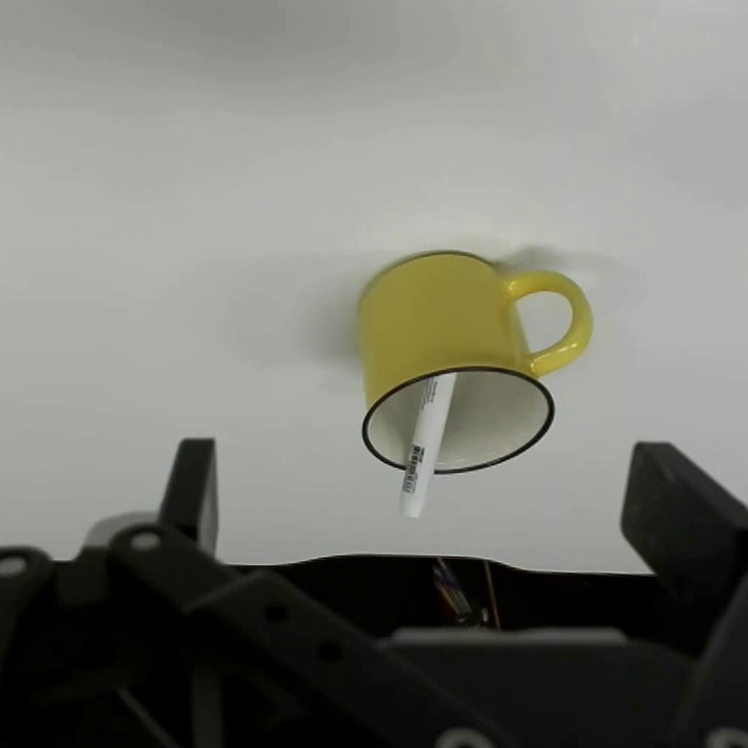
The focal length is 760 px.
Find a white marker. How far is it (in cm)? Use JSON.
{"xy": [424, 453], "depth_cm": 40.5}
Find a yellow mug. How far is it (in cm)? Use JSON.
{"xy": [437, 315], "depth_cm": 37.5}
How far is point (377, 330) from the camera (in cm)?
39.6
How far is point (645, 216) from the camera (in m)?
0.391
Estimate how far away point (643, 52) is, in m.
0.318
